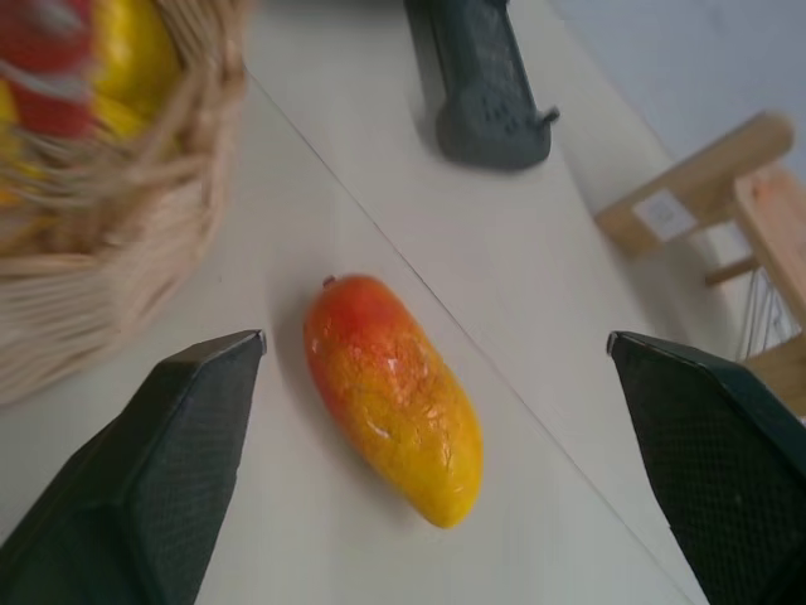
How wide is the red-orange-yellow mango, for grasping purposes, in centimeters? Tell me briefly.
I'd put it at 5.4cm.
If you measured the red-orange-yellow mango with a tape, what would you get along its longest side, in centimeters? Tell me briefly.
Roughly 11.3cm.
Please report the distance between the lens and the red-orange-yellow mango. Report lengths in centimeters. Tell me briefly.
Maybe 20.4cm.
